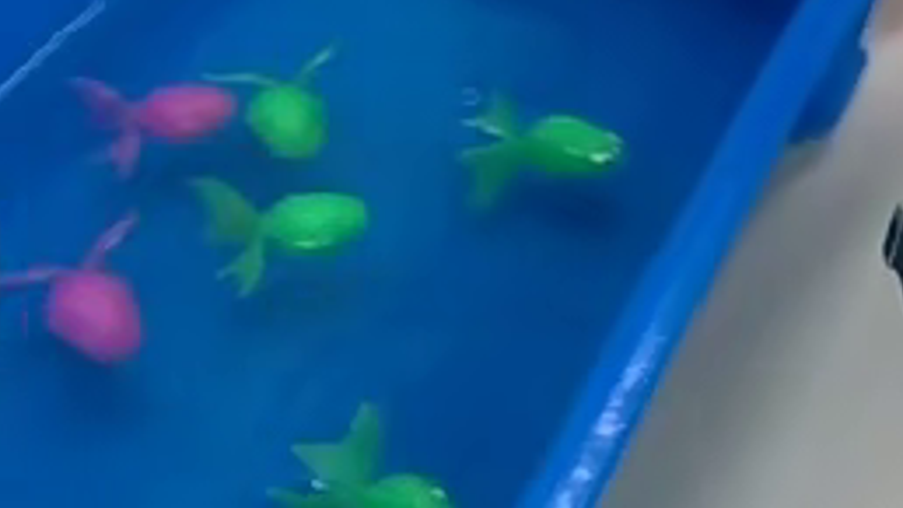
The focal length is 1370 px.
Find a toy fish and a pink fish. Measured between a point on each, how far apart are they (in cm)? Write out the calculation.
Toy fish: at (561, 145), depth ≈ 31.5 cm
Pink fish: at (89, 310), depth ≈ 27.4 cm
Difference in the image plane ≈ 10.8 cm
Depth difference = 31.5 − 27.4 = 4.1 cm
Total distance = √(difference in the image plane² + depth difference²) = √(10.8² + 4.1²) = 11.6 cm
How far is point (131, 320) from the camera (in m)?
0.28
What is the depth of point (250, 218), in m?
0.30
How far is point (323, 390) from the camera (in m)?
0.27
